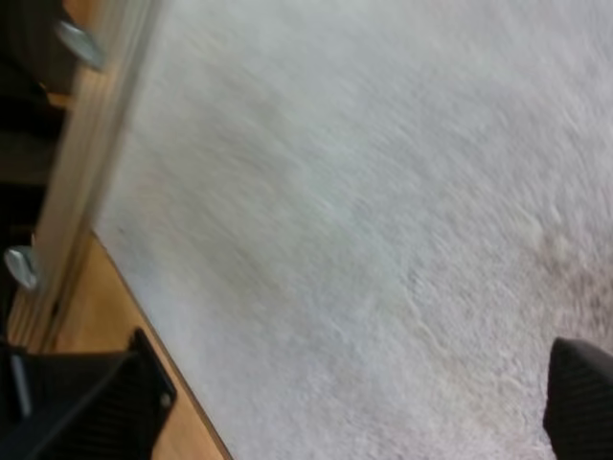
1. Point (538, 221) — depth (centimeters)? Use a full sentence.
In this image, the depth of point (538, 221) is roughly 24.4 centimeters.
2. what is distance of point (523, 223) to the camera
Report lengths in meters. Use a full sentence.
The distance from the camera to point (523, 223) is 0.248 meters.
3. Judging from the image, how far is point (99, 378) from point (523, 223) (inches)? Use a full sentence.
The vector from point (99, 378) to point (523, 223) has a length of 8.0 inches.
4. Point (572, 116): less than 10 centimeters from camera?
No.
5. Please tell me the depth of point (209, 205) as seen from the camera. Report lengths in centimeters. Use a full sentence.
From where the picture was taken, point (209, 205) is about 41.8 centimeters away.
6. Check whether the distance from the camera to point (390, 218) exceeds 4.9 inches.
Yes.
